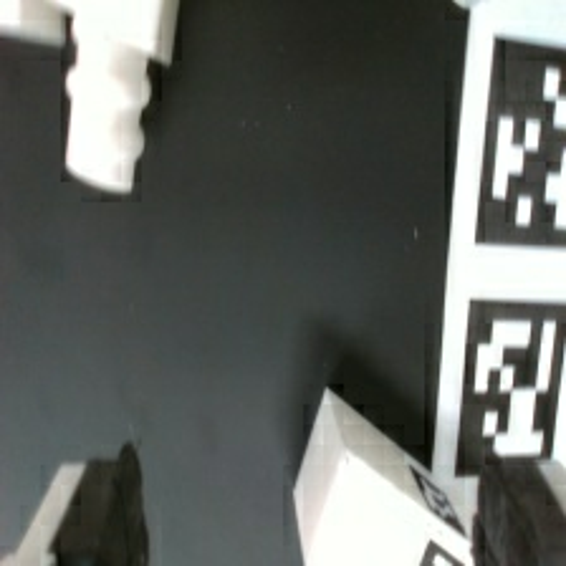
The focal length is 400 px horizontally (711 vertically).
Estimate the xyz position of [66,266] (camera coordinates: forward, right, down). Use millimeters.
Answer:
(150, -82, -3)

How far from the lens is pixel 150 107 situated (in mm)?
146

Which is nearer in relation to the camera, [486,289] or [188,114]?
[188,114]

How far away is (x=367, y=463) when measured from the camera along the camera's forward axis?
143 millimetres

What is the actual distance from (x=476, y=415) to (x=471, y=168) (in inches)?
2.48

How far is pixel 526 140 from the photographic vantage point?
165 mm

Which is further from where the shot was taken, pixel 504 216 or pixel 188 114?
pixel 504 216

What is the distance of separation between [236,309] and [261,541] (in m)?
0.06

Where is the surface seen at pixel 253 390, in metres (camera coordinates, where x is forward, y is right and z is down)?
(0.166, -0.014, 0.026)

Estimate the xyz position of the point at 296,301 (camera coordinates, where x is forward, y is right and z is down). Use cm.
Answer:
(16.3, 0.4, 0.5)

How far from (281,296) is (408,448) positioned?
0.230 feet

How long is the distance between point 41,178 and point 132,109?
45 mm

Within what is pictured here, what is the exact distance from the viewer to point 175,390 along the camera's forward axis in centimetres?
16.2

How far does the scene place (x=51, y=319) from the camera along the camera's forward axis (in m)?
0.15

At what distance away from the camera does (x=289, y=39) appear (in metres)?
0.15

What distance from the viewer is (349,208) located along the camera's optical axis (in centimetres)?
16.1

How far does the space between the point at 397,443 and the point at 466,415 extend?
0.03 metres

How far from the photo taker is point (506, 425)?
7.20 inches

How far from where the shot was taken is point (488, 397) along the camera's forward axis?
0.18 metres

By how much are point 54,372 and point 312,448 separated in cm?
10.3
